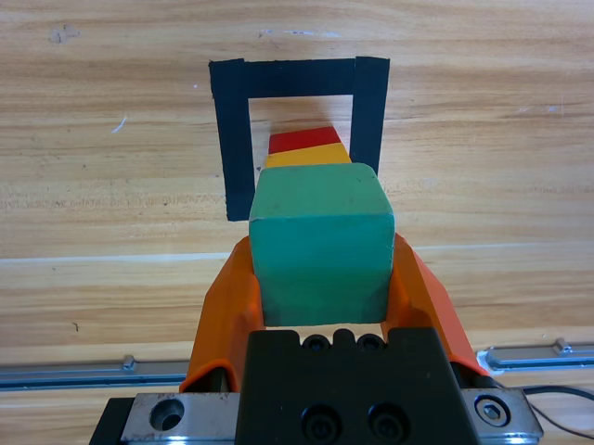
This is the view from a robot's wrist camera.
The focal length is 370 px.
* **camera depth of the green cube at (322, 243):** 10.8 centimetres
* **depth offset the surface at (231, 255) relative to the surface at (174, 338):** -18.9 centimetres
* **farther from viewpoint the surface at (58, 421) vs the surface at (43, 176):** the surface at (58, 421)
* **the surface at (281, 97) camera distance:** 21.5 centimetres
